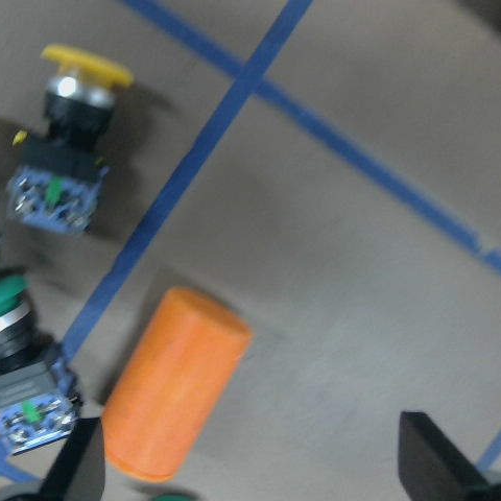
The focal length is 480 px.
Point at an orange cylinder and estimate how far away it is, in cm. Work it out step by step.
Pixel: (193, 343)
Edges: (129, 364), (211, 409)
Apparent span = sqrt((211 - 129)**2 + (409 - 364)**2) = 94 px
Physical span ~ 4.3 cm
Depth = focal length * physical span / apparent span = 480 * 4.3 / 94 = 22.0 cm
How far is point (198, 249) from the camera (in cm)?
25.1
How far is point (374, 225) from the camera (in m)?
0.258
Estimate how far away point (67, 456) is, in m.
0.122
